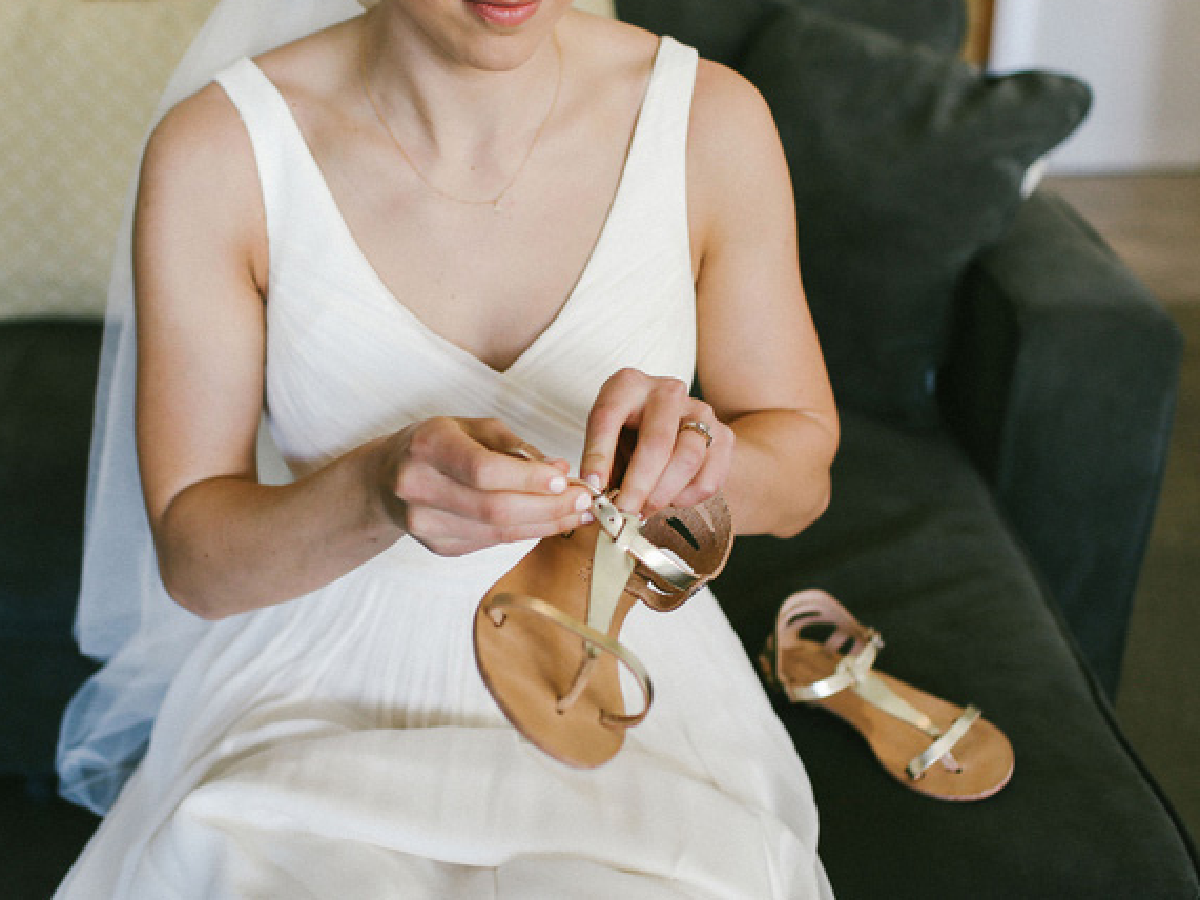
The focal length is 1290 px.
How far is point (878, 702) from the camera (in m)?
1.22
